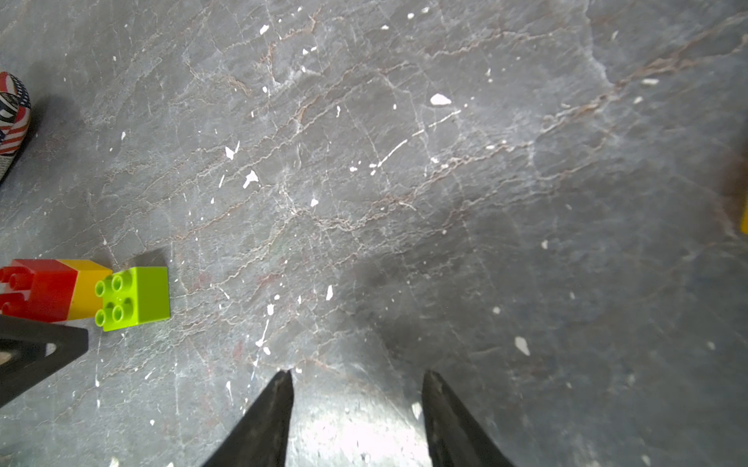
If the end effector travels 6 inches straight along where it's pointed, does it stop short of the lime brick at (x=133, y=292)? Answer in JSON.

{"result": false}

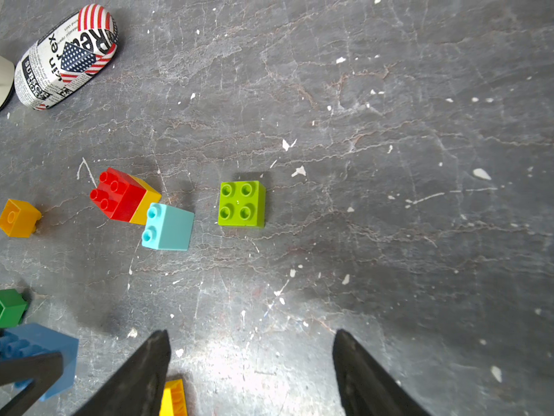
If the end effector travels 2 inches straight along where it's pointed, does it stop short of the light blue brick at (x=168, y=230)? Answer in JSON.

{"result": true}

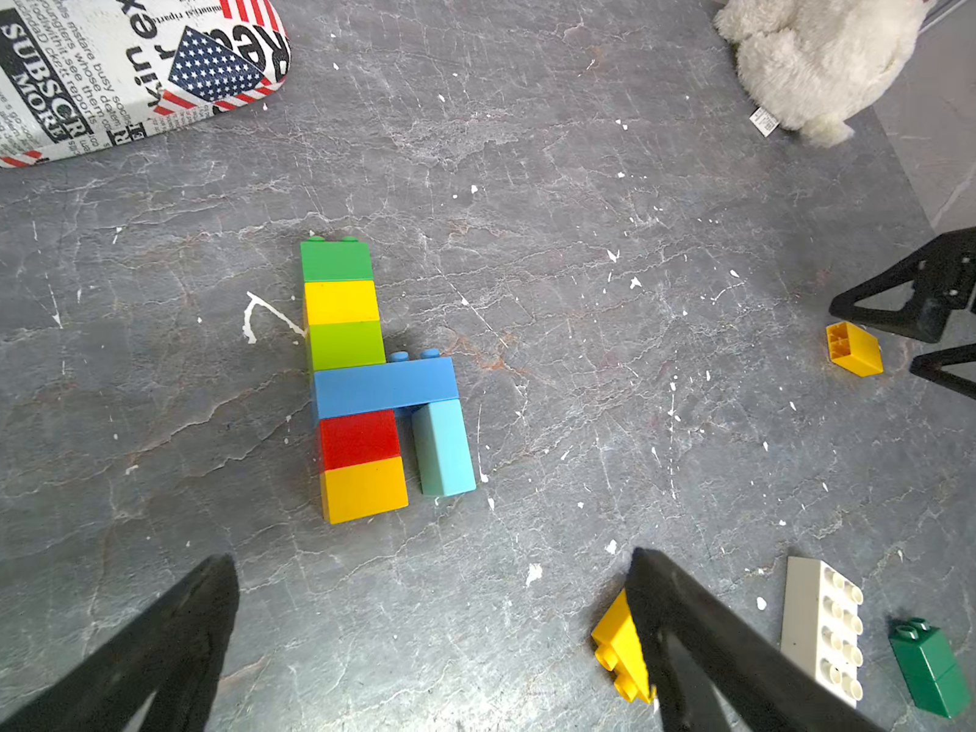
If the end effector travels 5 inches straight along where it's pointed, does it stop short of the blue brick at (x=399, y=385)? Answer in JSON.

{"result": false}

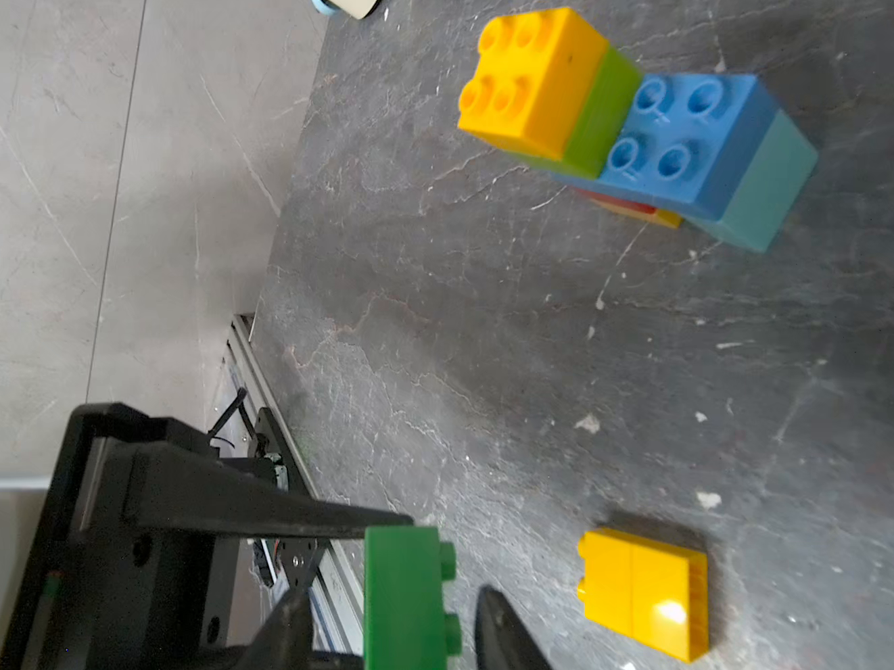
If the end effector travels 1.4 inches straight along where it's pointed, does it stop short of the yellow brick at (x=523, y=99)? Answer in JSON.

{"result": true}

